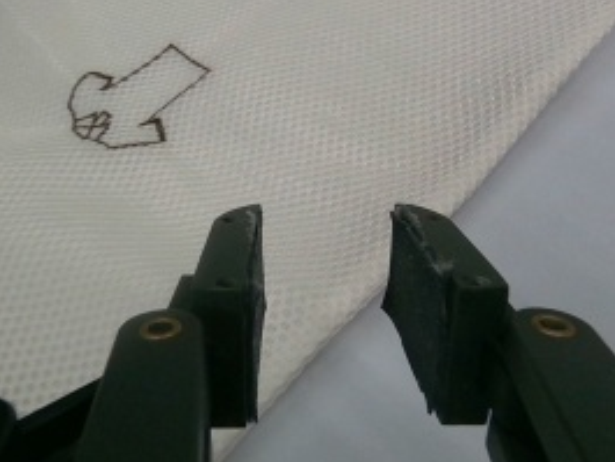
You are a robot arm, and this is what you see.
camera range to the spot at (216, 344): 8 cm
camera-to-spot at (168, 165) distance: 22 cm
the spot at (305, 268) vs the spot at (284, 94) nearer: the spot at (305, 268)
the spot at (467, 54) depth value: 22 cm
sensor-to-spot at (87, 179) distance: 23 cm
the spot at (490, 277) depth value: 8 cm
